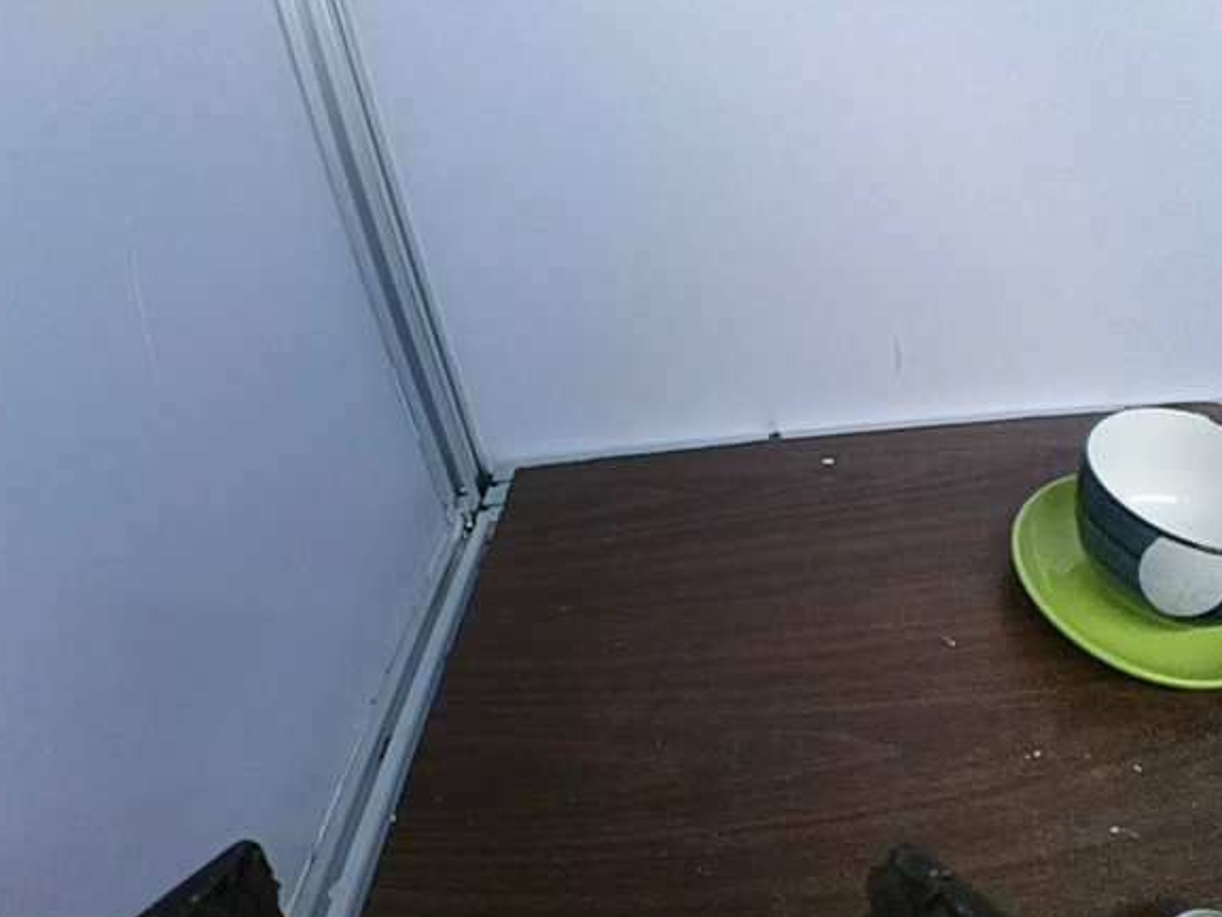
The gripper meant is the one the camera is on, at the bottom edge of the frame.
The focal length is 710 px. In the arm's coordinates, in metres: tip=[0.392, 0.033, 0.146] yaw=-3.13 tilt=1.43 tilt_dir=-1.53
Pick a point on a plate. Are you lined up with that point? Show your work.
Plate: pixel (1180, 657)
Going straight down, the gripper lands: below the picture
Gap right in the picture ≈ 0.235 m
Gap up in the picture ≈ 0.107 m
Picture right, in the arm's axes = (cos(yaw), sin(yaw)) = (cos(-3.13), sin(-3.13)) = (-1.000, -0.012)
Picture up, in the arm's axes = (-sin(yaw), cos(yaw)) = (0.012, -1.000)
Move = gap right × picture right + gap up × picture up = 0.235 × (-1.000, -0.012) + 0.107 × (0.012, -1.000) = (-0.234, -0.110) m
Goal = tip + move = (0.392, 0.033) + (-0.234, -0.110) = (0.158, -0.077) m
Length of the move = √((-0.234)² + (-0.110)²) = 0.259 m
Lined up (within 0.02 m)? 0.259 ≥ 0.02, so no
